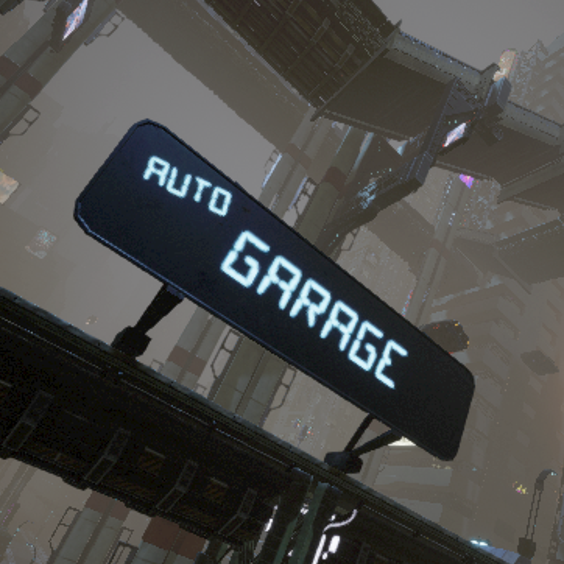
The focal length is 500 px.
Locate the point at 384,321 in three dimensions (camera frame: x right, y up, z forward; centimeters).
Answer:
(191, -76, 906)

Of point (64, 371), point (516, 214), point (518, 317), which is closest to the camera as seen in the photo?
point (64, 371)

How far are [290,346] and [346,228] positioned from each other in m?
15.6

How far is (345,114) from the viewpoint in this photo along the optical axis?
25.8 metres

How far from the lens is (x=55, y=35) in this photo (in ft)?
101

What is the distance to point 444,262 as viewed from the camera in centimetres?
4508

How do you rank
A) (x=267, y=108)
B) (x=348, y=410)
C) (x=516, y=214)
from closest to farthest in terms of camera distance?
(x=267, y=108) < (x=516, y=214) < (x=348, y=410)

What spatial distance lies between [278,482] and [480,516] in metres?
37.3

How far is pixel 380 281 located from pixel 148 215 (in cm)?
7144

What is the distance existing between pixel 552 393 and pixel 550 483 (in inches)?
360

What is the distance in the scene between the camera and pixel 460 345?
24.1 meters

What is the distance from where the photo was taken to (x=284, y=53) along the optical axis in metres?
22.2

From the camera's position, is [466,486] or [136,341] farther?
[466,486]

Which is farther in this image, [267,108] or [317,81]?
[267,108]

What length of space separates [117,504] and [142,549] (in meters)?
10.7

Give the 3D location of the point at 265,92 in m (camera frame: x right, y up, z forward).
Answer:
(-0.96, 14.51, 42.23)

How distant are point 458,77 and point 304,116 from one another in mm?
18253

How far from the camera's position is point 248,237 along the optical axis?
8.09 m

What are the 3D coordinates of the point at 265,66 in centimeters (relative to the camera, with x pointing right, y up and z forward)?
(-93, 1639, 4206)

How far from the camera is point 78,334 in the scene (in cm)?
786

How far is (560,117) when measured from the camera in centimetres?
6090

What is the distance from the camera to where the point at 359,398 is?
8348 millimetres

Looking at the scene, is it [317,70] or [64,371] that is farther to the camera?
[317,70]
